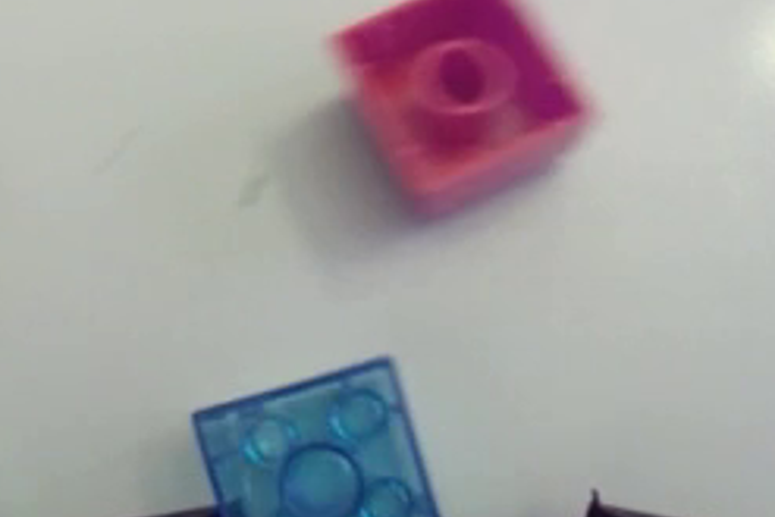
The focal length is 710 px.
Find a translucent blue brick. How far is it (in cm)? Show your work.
Position in the image: (309, 446)
Edge pixels: (225, 512), (418, 457)
Apparent size = √((418 - 225)² + (512 - 457)²) = 201 px
True size ≈ 3.1 cm
Depth = focal length × true size / apparent size = 710 × 3.1 / 201 = 11.0 cm
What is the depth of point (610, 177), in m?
0.126
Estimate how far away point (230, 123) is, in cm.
13.1
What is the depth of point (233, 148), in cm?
13.0
